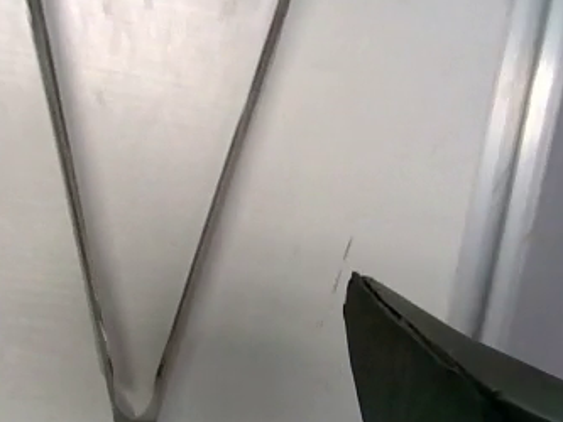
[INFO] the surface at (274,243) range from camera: 307 mm.
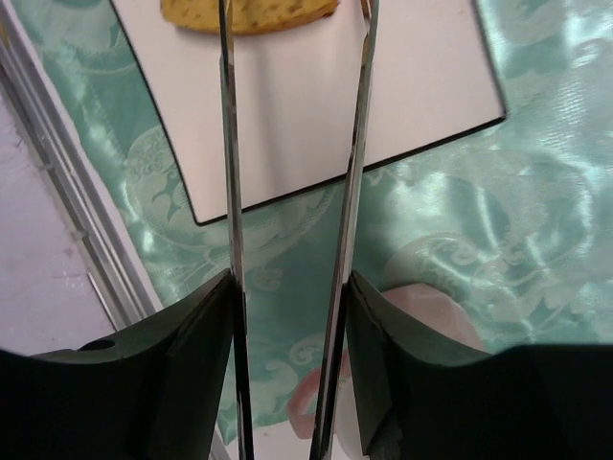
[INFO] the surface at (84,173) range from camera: 311 mm.
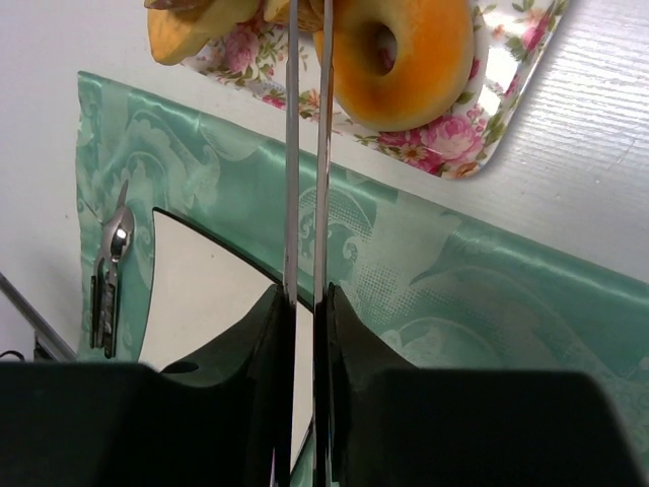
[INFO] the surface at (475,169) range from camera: 209 mm.
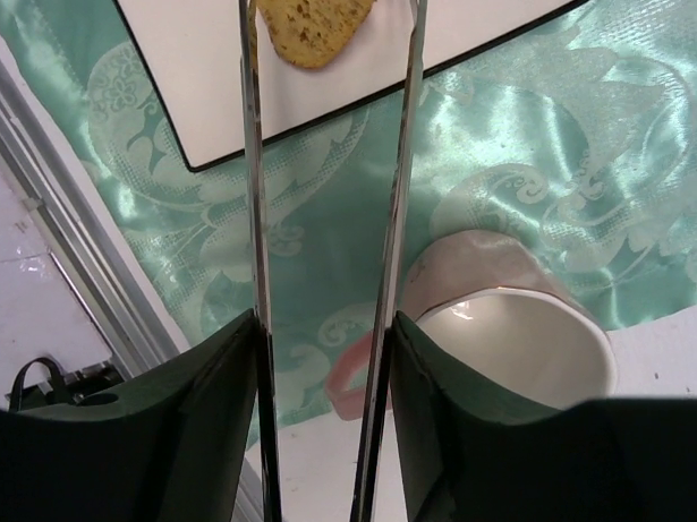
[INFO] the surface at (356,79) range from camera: 228 mm.
